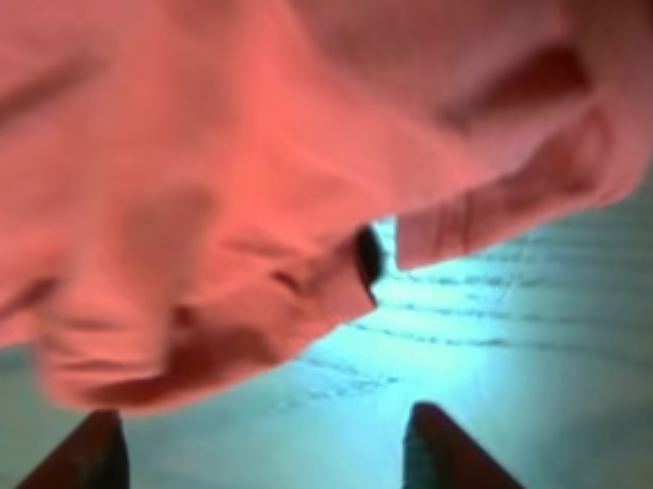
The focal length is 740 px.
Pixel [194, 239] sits 6.8 inches from the camera.
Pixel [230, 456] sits 9.7 inches from the camera.
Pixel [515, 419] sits 8.5 inches from the camera.
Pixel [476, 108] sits 5.7 inches from the camera.
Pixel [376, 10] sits 5.4 inches from the camera.
